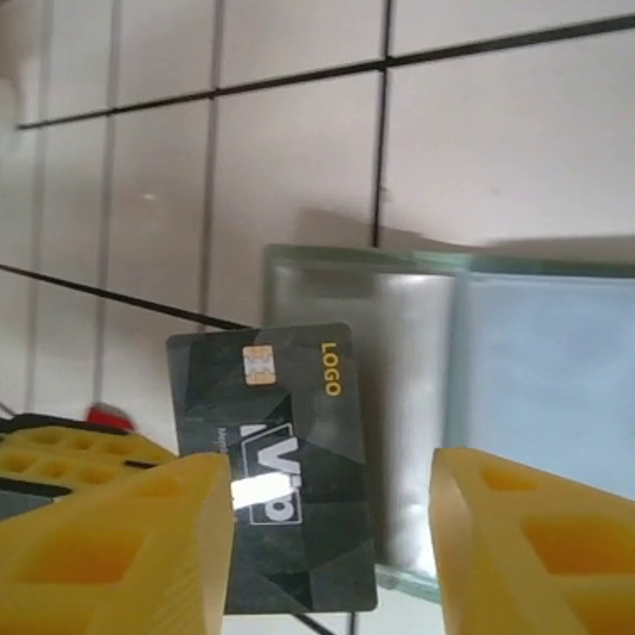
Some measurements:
- How far does the hand have to reach forward to get level with the dark credit card at 267,399, in m?
- 0.084 m
- Is the dark credit card at 267,399 sitting left or right of the fingertips?
- Left
